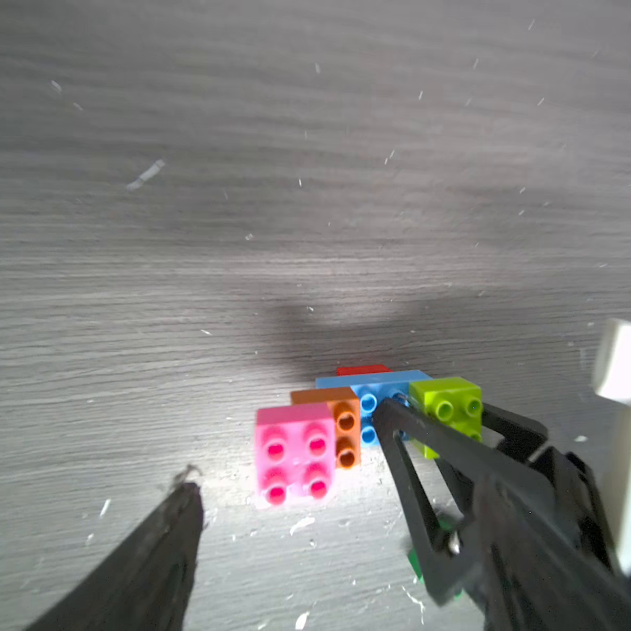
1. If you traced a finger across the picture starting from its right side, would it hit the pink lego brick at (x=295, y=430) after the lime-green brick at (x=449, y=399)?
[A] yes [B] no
[A]
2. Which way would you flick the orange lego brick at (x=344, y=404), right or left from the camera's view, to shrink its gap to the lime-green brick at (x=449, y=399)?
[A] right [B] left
[A]
